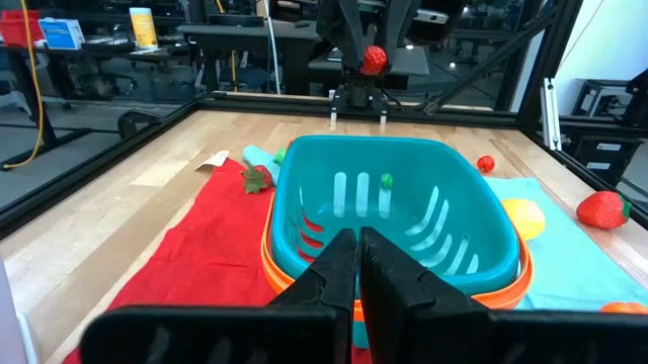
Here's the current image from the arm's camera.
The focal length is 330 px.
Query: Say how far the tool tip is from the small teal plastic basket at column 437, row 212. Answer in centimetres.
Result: around 24.4 cm
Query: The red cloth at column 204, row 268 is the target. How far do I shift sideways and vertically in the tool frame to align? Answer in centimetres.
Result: left by 12.2 cm; down by 11.5 cm
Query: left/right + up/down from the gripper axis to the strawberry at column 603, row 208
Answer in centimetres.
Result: right by 30.6 cm; down by 9.6 cm
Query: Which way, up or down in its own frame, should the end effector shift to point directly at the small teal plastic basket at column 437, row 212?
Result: down
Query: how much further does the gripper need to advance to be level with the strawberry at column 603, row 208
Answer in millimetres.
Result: around 245 mm
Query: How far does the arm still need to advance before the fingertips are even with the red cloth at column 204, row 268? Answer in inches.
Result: around 6.1 in
